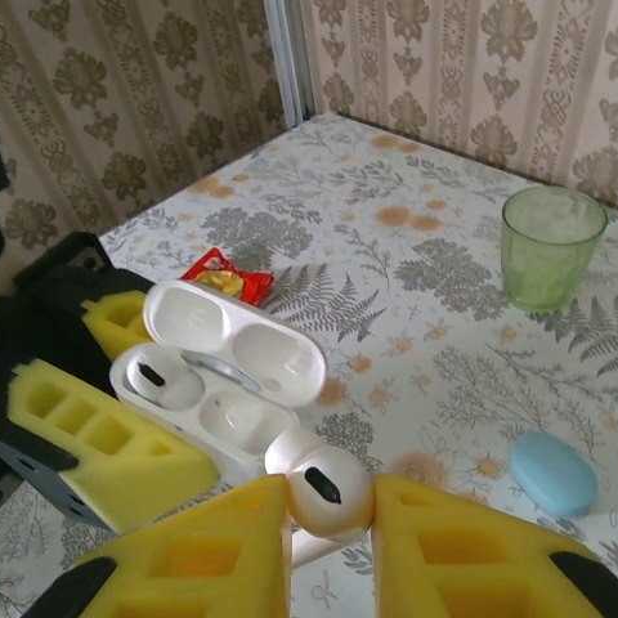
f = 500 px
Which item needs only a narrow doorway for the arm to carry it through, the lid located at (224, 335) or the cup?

The lid.

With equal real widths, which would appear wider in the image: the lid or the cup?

The lid.

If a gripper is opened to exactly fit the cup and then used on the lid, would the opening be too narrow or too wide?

Too wide.

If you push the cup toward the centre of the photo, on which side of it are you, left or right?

Right.

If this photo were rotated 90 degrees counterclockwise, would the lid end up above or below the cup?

Below.

